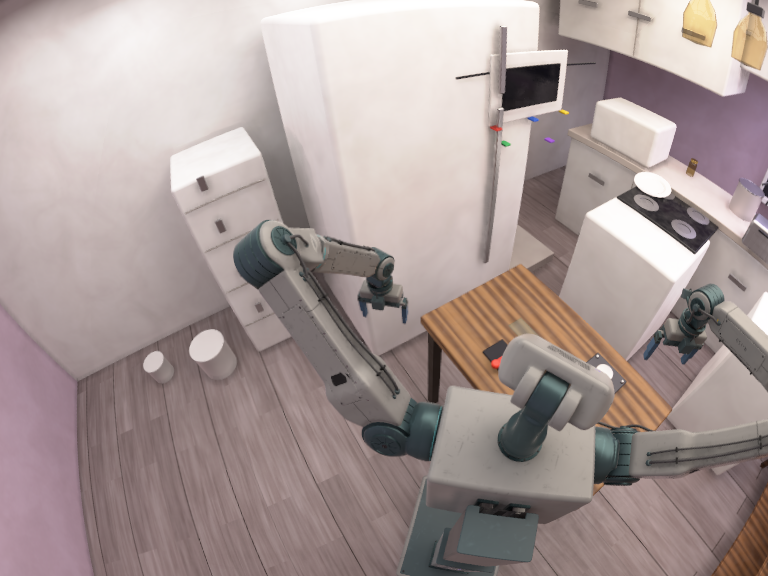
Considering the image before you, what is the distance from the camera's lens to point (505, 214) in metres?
2.126

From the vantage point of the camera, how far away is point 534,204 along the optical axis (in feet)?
11.159

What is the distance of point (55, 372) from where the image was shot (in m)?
2.120

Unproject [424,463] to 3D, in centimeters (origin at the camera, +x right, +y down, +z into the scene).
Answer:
(22.2, 96.4, 189.1)

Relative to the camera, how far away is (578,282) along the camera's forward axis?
7.150ft

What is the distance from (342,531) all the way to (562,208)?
304.8 centimetres

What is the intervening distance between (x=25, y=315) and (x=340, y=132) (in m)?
2.637

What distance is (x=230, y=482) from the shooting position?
186.6 centimetres

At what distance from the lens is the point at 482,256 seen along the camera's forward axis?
2274mm

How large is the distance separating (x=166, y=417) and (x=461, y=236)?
7.454ft

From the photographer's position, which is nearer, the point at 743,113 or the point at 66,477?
the point at 66,477

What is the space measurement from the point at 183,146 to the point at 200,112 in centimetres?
23.1

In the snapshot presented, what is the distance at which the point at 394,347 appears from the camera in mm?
2425

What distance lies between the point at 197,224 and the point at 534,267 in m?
2.366

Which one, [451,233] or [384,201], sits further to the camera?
[451,233]

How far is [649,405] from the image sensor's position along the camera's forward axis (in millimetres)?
1158

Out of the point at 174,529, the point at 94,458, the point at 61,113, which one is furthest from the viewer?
the point at 94,458

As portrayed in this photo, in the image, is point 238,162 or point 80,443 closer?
point 238,162

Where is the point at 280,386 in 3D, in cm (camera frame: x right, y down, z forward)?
(-67.2, 64.0, 230.8)

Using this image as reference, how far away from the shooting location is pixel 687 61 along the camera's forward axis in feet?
5.106

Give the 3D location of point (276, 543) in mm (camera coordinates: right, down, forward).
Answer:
(-574, 1365, 1616)

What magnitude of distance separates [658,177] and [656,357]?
4.128 feet

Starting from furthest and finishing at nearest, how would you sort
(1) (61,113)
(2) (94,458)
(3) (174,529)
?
(2) (94,458) → (3) (174,529) → (1) (61,113)
